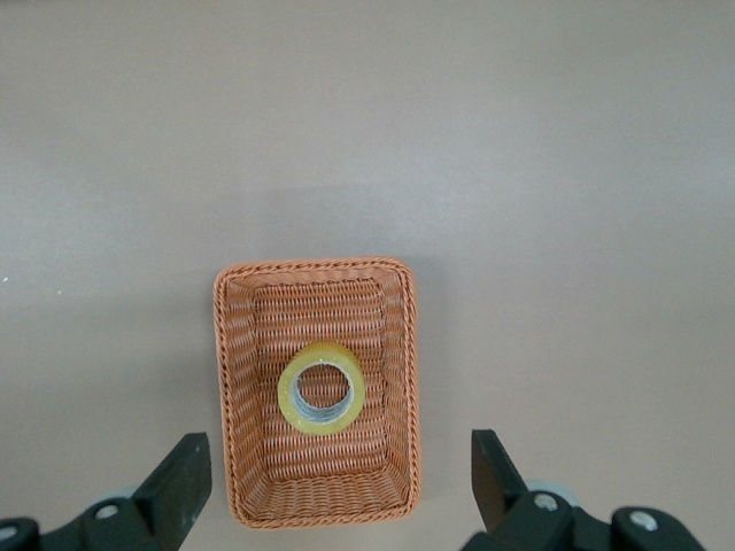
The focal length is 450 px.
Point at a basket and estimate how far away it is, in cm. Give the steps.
Position in the image: (292, 479)
Opposite edges: (312, 261), (328, 523)
Size in the image = sqrt((328 - 312)**2 + (523 - 261)**2) = 262 px
Physical size ~ 32.6 cm
Distance = focal length * physical size / size in the image = 450 * 32.6 / 262 = 56.0 cm
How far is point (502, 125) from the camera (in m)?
0.590
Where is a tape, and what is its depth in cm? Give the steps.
Position in the image: (312, 419)
Opposite edges: (321, 342), (321, 434)
Size in the image = 434 - 342 = 92 px
Physical size ~ 11.7 cm
Distance = focal length * physical size / size in the image = 450 * 11.7 / 92 = 57.2 cm
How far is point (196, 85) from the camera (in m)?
0.569
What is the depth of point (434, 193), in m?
0.595
